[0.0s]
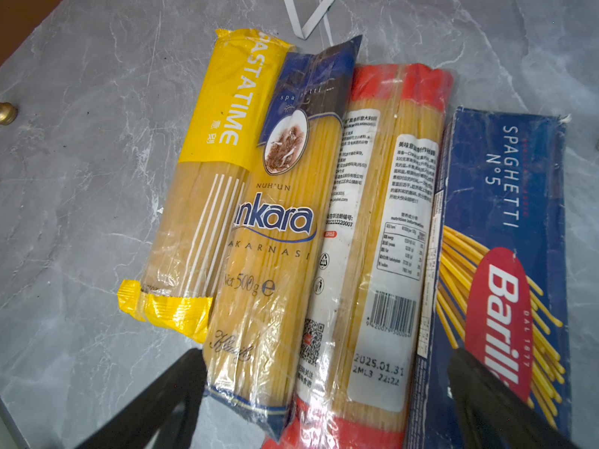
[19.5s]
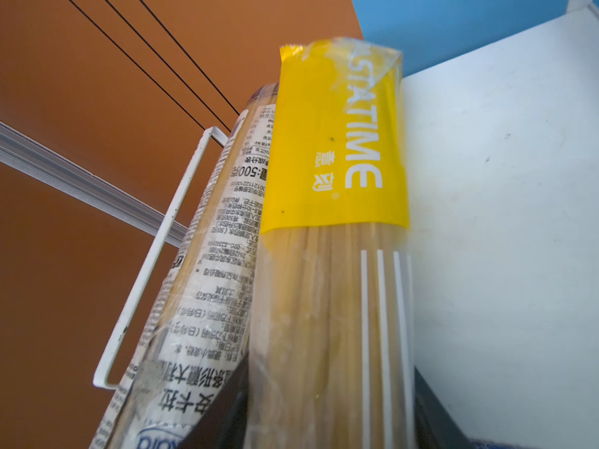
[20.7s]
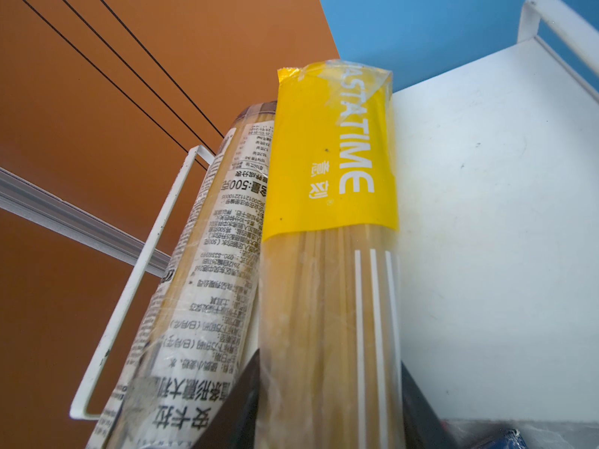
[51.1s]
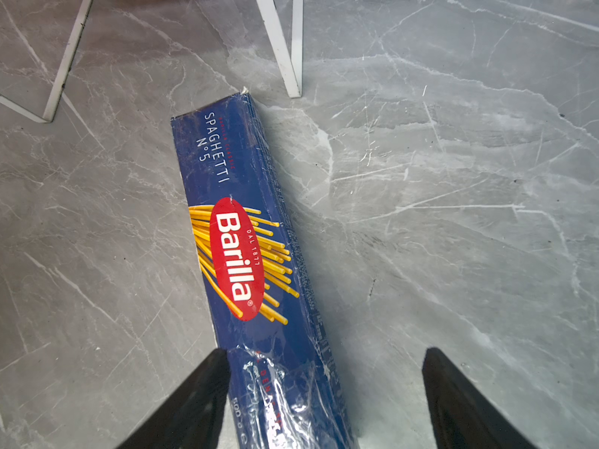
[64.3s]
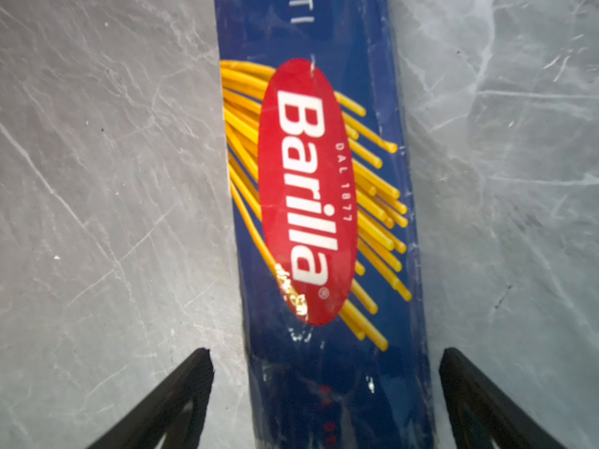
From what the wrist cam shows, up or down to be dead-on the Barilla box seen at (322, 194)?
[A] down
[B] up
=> B
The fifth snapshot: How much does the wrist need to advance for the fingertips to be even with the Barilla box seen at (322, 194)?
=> 0.016 metres
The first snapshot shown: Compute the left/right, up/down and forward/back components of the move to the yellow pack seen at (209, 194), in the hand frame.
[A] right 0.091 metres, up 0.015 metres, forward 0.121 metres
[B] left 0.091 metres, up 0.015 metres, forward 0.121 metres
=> B
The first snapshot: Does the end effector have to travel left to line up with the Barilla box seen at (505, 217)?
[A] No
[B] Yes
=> A
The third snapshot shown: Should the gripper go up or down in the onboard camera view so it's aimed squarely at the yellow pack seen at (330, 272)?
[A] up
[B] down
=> A
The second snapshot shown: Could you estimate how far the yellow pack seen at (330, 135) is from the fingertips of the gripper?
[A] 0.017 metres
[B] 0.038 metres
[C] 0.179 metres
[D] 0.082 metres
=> D
